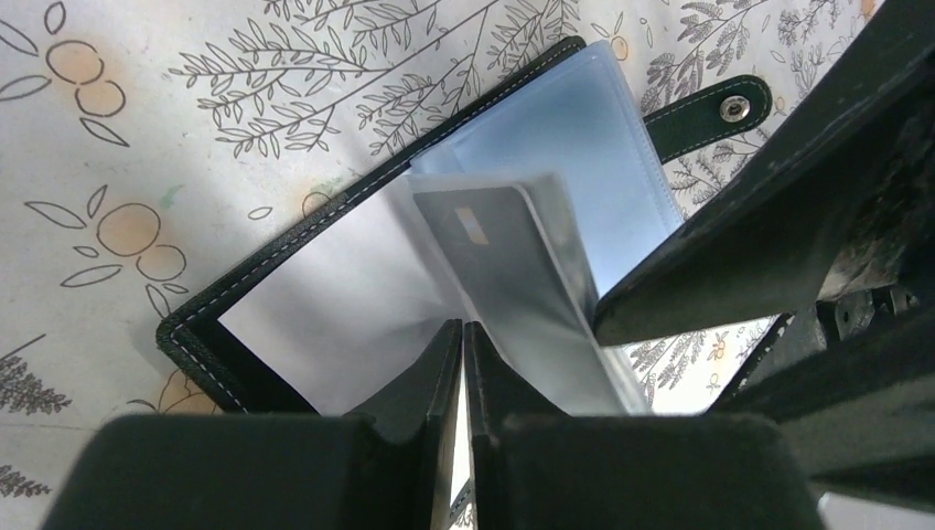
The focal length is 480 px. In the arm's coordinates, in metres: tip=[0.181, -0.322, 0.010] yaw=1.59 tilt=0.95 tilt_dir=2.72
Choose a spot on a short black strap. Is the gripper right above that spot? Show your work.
Short black strap: pixel (706, 109)
Going straight down, the gripper lands at: (463, 329)
Offset right in the picture ≈ 0.113 m
Offset up in the picture ≈ 0.084 m
Picture right, in the arm's axes = (cos(yaw), sin(yaw)) = (cos(1.59), sin(1.59)) = (-0.019, 1.000)
Picture up, in the arm's axes = (-sin(yaw), cos(yaw)) = (-1.000, -0.019)
Move = offset right × picture right + offset up × picture up = 0.113 × (-0.019, 1.000) + 0.084 × (-1.000, -0.019) = (-0.086, 0.111) m
Target = tip + move = (0.181, -0.322) + (-0.086, 0.111) = (0.095, -0.211) m
Length of the move = √((-0.086)² + 0.111²) = 0.140 m
Lined up (within 0.02 m)? 0.140 ≥ 0.02, so no
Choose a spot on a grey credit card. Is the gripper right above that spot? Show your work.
Grey credit card: pixel (490, 237)
Going straight down, the gripper lands at: (463, 329)
Offset right in the picture ≈ -0.008 m (as if seen from straight overhead; perspective puts the point's pixel right of the landing spot)
Offset up in the picture ≈ 0.028 m
Picture right, in the arm's axes = (cos(yaw), sin(yaw)) = (cos(1.59), sin(1.59)) = (-0.019, 1.000)
Picture up, in the arm's axes = (-sin(yaw), cos(yaw)) = (-1.000, -0.019)
Move = offset right × picture right + offset up × picture up = -0.008 × (-0.019, 1.000) + 0.028 × (-1.000, -0.019) = (-0.028, -0.009) m
Target = tip + move = (0.181, -0.322) + (-0.028, -0.009) = (0.153, -0.331) m
Length of the move = √((-0.028)² + (-0.009)²) = 0.029 m
Lined up (within 0.02 m)? 0.029 ≥ 0.02, so no
